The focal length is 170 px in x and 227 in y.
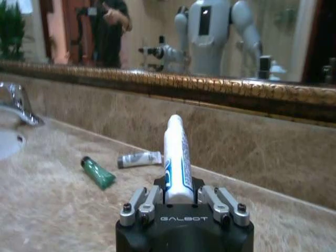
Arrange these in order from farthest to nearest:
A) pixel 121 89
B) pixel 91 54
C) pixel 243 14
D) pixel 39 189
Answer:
pixel 91 54, pixel 243 14, pixel 121 89, pixel 39 189

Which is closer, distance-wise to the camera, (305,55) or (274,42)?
(305,55)

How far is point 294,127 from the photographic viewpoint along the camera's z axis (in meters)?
0.330

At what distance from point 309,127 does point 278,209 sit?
12.9 centimetres

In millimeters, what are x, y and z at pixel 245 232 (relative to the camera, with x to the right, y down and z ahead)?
(53, 53, 118)

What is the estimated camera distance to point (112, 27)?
5.228 ft

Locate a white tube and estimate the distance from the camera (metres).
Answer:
(177, 157), 0.215 metres

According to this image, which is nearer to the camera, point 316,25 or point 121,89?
point 121,89

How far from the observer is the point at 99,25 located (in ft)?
4.989

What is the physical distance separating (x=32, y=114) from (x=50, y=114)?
68mm

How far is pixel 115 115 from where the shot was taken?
0.561 metres

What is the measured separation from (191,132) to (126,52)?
6.281 feet

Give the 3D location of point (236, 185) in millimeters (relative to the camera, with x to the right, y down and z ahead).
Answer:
(149, 94, 382)

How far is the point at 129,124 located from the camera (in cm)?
53.7

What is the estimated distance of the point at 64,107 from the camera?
693 millimetres

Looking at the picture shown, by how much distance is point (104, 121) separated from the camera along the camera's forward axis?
58.9cm

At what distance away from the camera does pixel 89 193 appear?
14.25 inches

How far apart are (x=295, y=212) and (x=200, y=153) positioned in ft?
0.686
